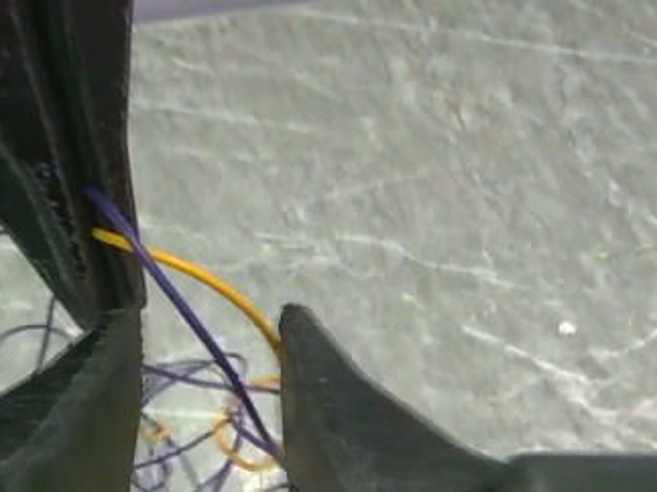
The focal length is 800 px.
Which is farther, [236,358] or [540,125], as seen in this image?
[540,125]

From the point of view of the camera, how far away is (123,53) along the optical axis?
0.444ft

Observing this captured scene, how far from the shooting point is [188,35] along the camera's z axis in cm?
64.0

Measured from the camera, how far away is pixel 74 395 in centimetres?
9.5

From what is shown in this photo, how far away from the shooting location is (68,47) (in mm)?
126

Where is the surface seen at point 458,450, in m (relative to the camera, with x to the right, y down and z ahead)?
(0.013, 0.021, 0.085)

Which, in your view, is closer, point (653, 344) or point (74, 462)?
point (74, 462)

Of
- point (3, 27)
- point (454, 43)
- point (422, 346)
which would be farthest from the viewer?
point (454, 43)

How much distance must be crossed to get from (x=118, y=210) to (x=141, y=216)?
0.404 metres

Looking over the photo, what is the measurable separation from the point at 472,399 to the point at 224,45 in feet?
1.101

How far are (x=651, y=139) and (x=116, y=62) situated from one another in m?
0.585

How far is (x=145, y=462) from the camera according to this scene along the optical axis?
45.7cm

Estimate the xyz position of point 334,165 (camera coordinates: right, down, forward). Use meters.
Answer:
(0.003, -0.059, 0.588)

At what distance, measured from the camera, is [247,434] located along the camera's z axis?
1.541 feet

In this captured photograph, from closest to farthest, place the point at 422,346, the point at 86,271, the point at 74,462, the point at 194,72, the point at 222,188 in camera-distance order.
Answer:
1. the point at 74,462
2. the point at 86,271
3. the point at 422,346
4. the point at 222,188
5. the point at 194,72

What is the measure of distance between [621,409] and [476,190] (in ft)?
0.579

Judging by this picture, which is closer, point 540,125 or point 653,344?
point 653,344

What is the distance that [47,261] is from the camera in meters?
0.155

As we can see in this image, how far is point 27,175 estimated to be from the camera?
13.4 cm

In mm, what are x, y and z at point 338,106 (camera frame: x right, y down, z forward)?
(7, -108, 620)

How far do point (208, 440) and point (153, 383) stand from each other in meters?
0.049

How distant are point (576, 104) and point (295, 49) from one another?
226 millimetres

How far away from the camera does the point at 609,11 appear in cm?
71.8
